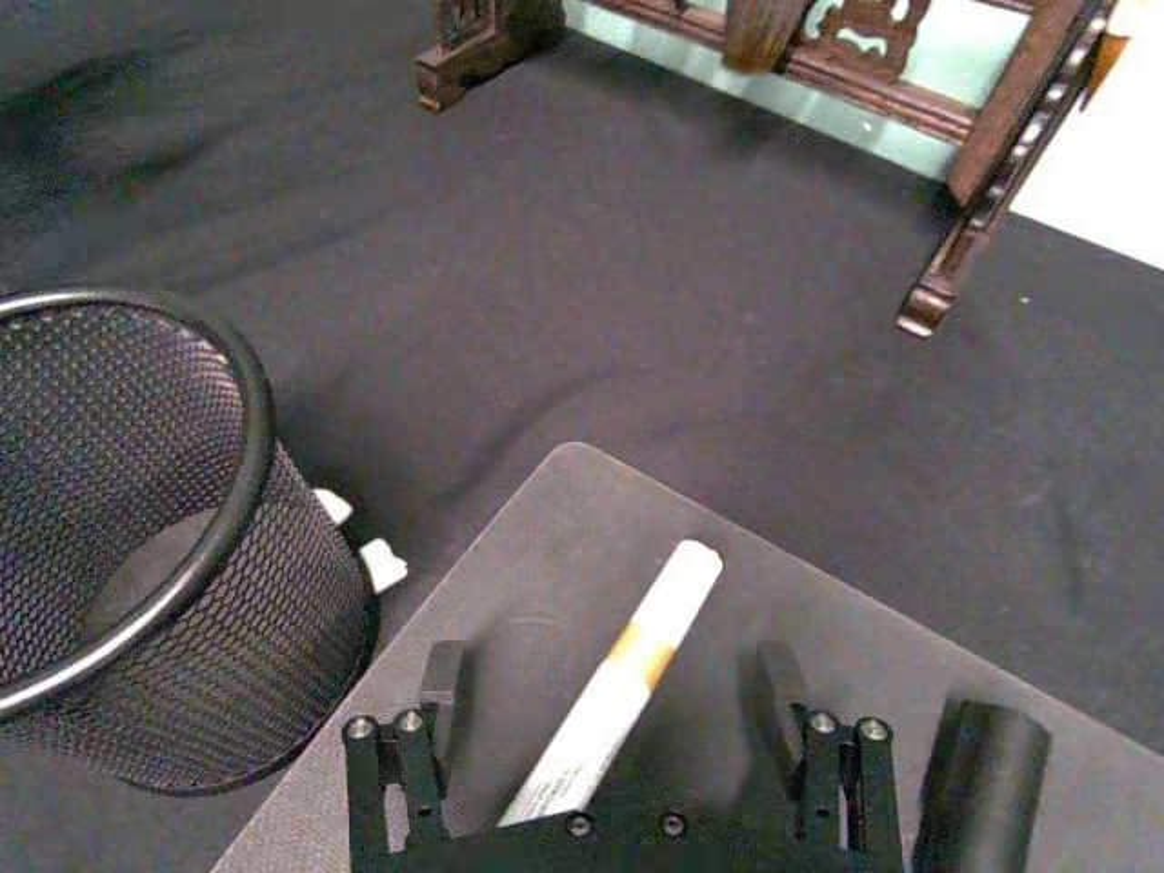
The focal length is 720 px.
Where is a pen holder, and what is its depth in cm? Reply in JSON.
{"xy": [182, 601], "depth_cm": 10.9}
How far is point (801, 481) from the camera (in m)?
0.236
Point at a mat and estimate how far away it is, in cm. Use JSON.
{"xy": [530, 564], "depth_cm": 21.4}
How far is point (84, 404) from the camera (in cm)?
16.1
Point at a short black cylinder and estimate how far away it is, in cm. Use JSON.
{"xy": [977, 784], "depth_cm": 16.7}
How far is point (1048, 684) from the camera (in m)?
0.199
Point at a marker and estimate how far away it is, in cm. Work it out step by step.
Pixel: (626, 668)
Edge pixels: (591, 679), (640, 710)
Span in the image = sqrt((640 - 591)^2 + (710 - 679)^2) = 58 px
Physical span ≈ 1.5 cm
Depth = focal length * physical span / span in the image = 720 * 1.5 / 58 = 18.6 cm
